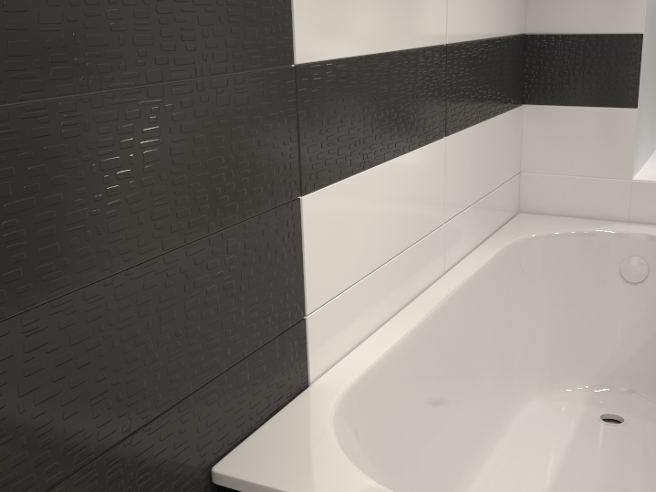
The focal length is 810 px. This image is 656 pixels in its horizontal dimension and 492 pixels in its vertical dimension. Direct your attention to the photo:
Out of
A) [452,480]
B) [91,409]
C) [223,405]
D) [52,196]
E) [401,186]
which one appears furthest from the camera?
[452,480]

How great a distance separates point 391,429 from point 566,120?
5.52ft

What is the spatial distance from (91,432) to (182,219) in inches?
15.0

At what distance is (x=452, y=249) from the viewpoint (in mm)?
2697

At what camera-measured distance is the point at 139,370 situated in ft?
4.47

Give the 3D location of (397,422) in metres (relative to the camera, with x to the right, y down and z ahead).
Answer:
(0.18, 0.46, 2.12)

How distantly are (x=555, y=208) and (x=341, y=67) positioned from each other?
1730 millimetres

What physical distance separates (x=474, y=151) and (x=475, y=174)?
88mm

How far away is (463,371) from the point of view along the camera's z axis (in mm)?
2559

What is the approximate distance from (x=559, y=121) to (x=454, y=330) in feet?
3.90

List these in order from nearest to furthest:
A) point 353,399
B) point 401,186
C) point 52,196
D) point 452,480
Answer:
point 52,196
point 353,399
point 401,186
point 452,480

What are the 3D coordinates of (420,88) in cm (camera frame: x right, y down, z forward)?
(26, -45, 230)

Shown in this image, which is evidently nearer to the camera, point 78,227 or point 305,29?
point 78,227

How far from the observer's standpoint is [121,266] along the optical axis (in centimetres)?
130

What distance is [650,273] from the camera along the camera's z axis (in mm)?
3035

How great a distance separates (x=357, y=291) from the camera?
2.07 m

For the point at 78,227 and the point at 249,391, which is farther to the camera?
the point at 249,391

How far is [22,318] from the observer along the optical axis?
3.73ft

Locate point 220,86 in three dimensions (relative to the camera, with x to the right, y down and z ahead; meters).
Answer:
(-0.19, -0.29, 1.48)

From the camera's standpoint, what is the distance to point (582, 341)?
317 cm

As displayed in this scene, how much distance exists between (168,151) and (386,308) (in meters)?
1.04

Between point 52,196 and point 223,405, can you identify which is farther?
point 223,405

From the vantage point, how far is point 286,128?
1.69 metres
